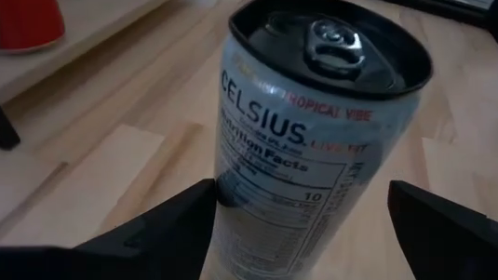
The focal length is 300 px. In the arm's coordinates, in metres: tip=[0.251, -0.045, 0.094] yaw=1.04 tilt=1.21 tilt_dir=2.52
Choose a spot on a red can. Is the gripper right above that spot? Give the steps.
Red can: pixel (22, 19)
Going straight down, the gripper lands at: (310, 196)
Error right in the image ≈ -0.189 m
Error up in the image ≈ 0.142 m
Image right, in the arm's axes = (cos(yaw), sin(yaw)) = (cos(1.04), sin(1.04)) = (0.506, 0.862)
Image up, in the arm's axes = (-sin(yaw), cos(yaw)) = (-0.862, 0.506)
Move = error right × image right + error up × image up = -0.189 × (0.506, 0.862) + 0.142 × (-0.862, 0.506) = (-0.218, -0.091) m
New position = tip + move = (0.251, -0.045) + (-0.218, -0.091) = (0.033, -0.136) m
Distance to move = √((-0.218)² + (-0.091)²) = 0.236 m
Lined up (within 0.02 m)? 0.236 ≥ 0.02, so no
